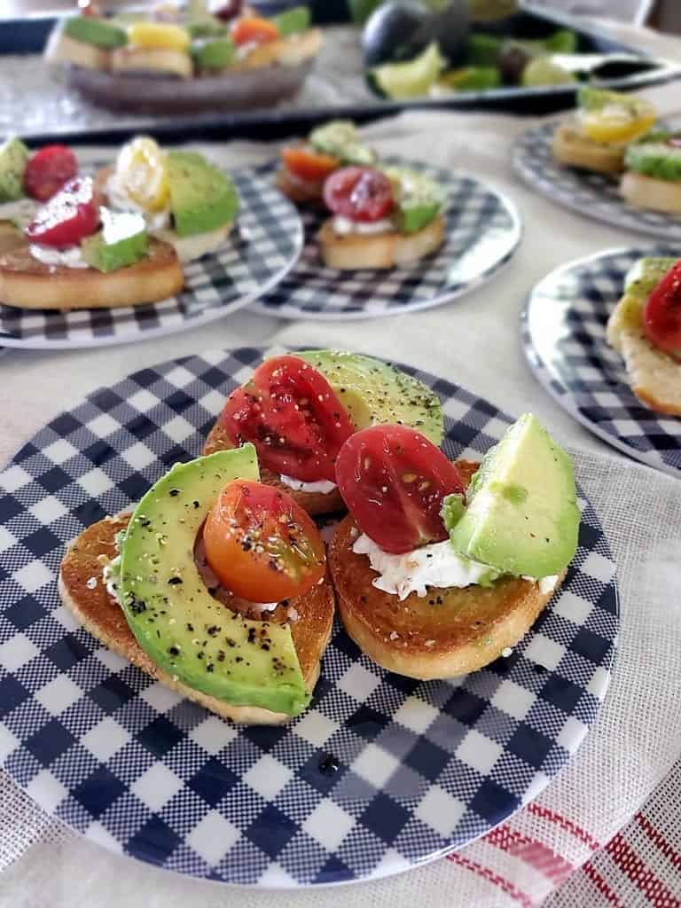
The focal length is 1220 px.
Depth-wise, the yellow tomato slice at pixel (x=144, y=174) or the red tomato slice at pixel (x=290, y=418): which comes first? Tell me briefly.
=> The red tomato slice sits closer.
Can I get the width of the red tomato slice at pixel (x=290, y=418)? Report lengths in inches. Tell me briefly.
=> It measures about 1.1 inches.
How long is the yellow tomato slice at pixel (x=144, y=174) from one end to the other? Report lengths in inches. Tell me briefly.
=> Approximately 1.1 inches.
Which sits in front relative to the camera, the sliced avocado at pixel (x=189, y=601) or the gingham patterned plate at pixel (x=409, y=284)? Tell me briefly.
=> The sliced avocado, by the look of it.
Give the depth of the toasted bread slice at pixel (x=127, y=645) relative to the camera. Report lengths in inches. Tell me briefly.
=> 12.2 inches from the camera.
